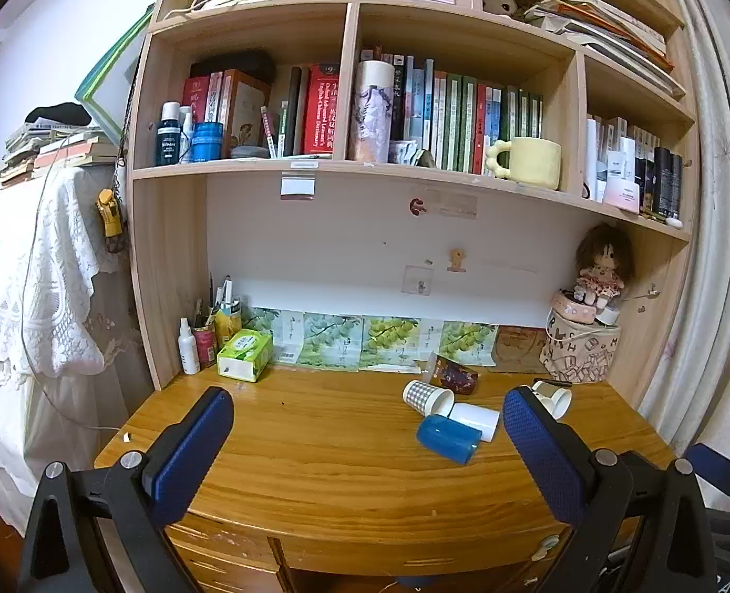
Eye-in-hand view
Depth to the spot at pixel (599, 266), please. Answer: 66.0 cm
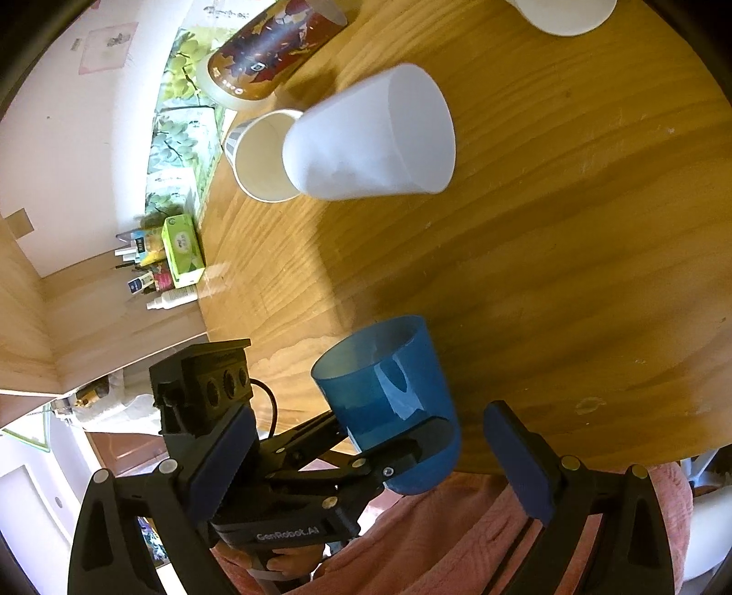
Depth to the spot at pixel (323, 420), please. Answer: 17.3 cm
